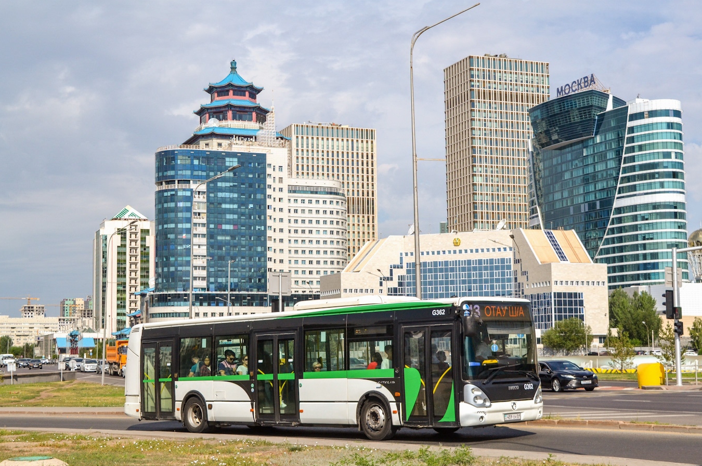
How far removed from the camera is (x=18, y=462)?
13.1 metres

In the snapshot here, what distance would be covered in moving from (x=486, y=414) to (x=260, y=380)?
619 cm

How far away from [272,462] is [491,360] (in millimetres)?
5519

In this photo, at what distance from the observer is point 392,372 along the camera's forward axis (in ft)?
59.8

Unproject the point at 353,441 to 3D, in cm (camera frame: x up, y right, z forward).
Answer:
(-440, 5, 1800)

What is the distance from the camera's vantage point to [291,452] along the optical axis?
15340mm

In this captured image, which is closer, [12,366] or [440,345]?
[440,345]

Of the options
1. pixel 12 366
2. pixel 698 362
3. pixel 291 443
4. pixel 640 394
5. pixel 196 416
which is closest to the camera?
pixel 291 443

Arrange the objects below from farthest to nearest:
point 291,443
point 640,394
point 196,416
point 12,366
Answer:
point 12,366
point 640,394
point 196,416
point 291,443

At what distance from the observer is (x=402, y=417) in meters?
17.8

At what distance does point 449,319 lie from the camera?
17.6 meters

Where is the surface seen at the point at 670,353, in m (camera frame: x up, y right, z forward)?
(-8.09, 21.49, 57.43)

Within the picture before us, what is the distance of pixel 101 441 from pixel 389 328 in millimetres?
6583

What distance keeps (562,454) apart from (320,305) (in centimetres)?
750

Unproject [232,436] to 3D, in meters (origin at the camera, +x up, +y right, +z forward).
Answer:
(-4.84, -2.81, 20.27)

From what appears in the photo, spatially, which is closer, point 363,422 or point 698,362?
point 363,422

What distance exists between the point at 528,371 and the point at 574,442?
5.87ft

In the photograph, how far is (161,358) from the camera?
23386 millimetres

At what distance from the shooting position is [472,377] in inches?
674

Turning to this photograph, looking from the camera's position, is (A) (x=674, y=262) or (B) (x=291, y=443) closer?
(B) (x=291, y=443)

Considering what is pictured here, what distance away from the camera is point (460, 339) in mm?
17341

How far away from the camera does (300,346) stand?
66.0ft

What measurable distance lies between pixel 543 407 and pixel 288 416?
452 inches
